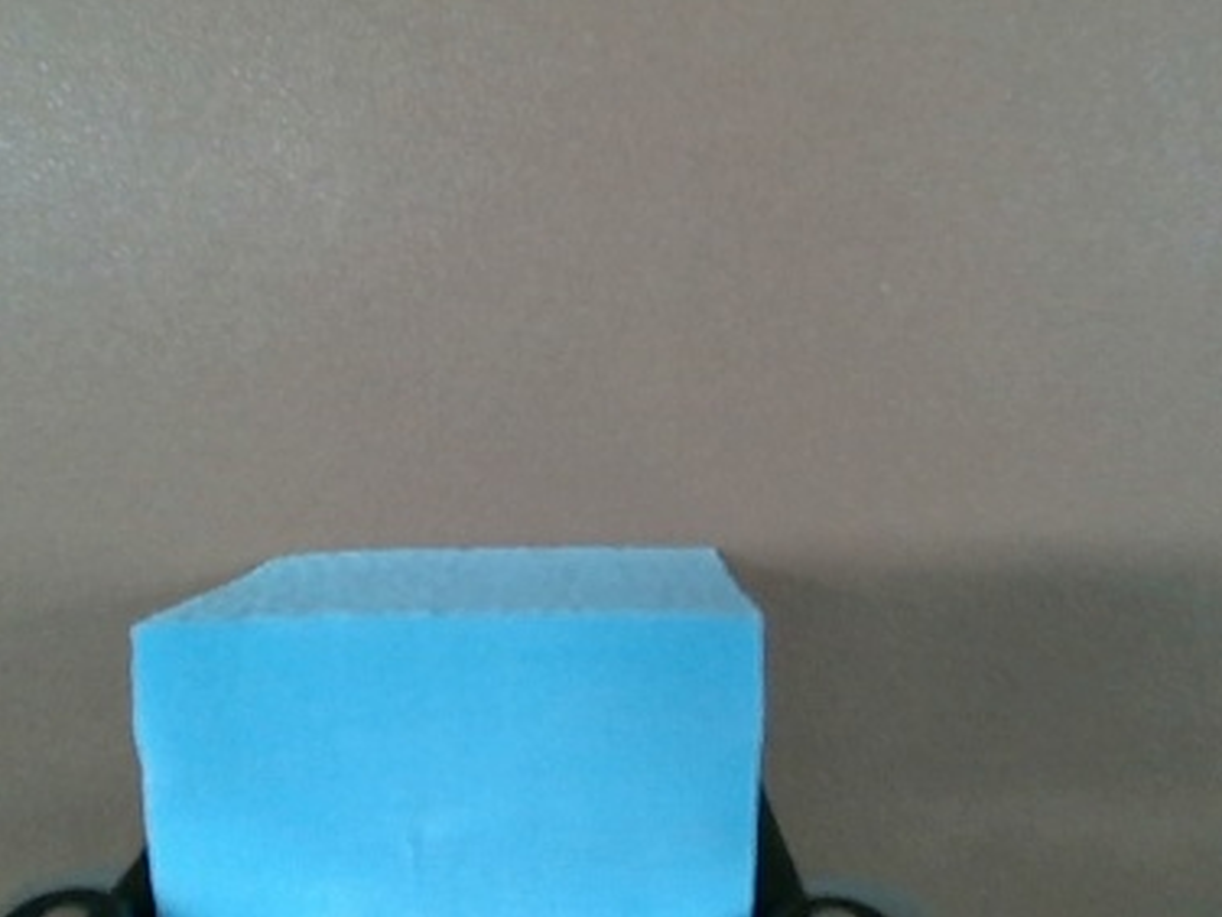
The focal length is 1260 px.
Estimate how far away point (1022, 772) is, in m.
0.17
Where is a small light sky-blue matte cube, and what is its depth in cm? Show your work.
Location: (450, 778)
Endpoints: (151, 838), (752, 838)
Size in pixels = 752 − 151 = 601 px
True size ≈ 5.7 cm
Distance = focal length × true size ÷ size in pixels = 1260 × 5.7 ÷ 601 = 12.0 cm
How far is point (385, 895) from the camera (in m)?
0.12
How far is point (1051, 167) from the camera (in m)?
0.17
